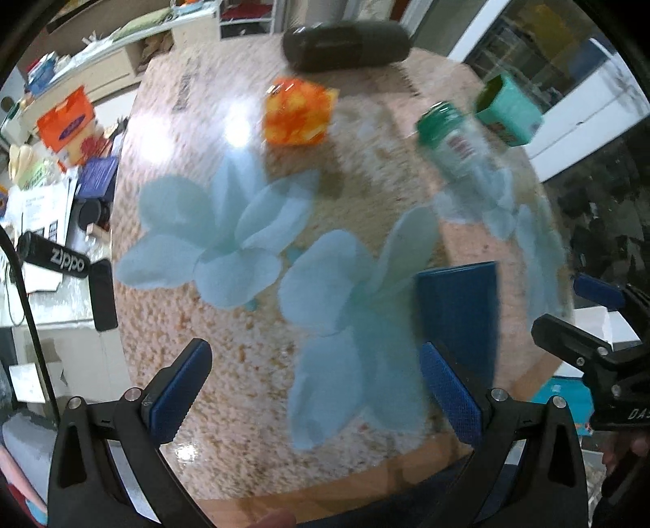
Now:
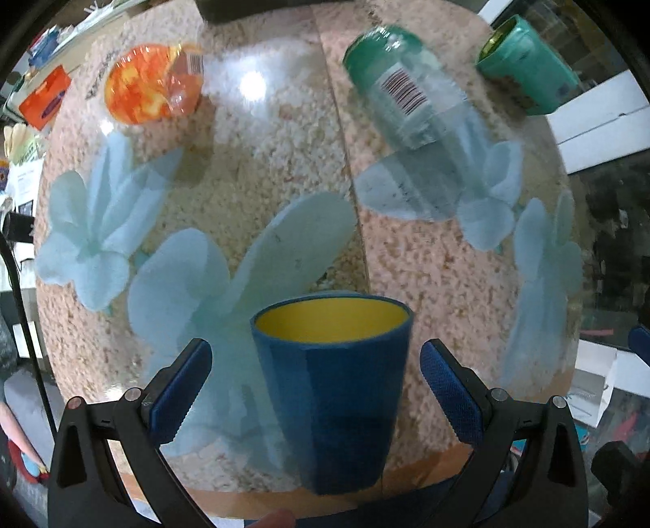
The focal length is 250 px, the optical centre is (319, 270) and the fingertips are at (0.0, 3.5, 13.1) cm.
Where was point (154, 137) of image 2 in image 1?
[286, 157]
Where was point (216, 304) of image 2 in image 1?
[366, 286]
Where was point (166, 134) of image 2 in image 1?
[298, 157]
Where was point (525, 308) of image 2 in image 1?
[532, 276]
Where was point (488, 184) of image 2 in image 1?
[495, 198]
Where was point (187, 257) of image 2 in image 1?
[340, 251]
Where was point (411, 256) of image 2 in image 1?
[468, 245]
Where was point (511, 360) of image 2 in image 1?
[531, 312]
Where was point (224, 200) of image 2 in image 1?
[360, 211]
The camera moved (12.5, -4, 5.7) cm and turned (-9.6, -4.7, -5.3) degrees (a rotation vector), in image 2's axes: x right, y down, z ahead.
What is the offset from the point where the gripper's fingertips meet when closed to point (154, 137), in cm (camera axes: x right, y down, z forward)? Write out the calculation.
Same point in image 1: (286, 157)
Lens distortion: too large to triangulate
Depth by eye ≈ 14.3 cm
Right of the camera ≈ -13.0 cm
Down from the camera ≈ -10.4 cm
Offset = (right, down, depth) - fingertips = (-13.0, -10.4, 14.3) - (0.0, 3.5, 13.1) = (-13.0, -13.9, 1.2) cm
Is that point where the fingertips would close? no
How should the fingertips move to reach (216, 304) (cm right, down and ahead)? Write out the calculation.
Same point in image 1: (366, 286)
Lens distortion: small
Without the rotation = (366, 286) rotated by (9.6, 4.7, 5.3) degrees = (388, 249)
Parallax in x = 388 - 216 = 172 px
Pixels from centre = 388 - 319 = 69 px
Depth = (focal length × move right - pixels from centre × move ahead) / parallax = (250 × 12.5 - 69 × 5.7) / 172 = (3125 - 393.3) / 172 = 2731.7 / 172 = 15.9 cm
Right of the camera ≈ -7.1 cm
Down from the camera ≈ 2.3 cm
Offset = (right, down, depth) - fingertips = (-7.1, 2.3, 15.9) - (0.0, 3.5, 13.1) = (-7.1, -1.2, 2.8) cm
Is that point where the fingertips would close? no
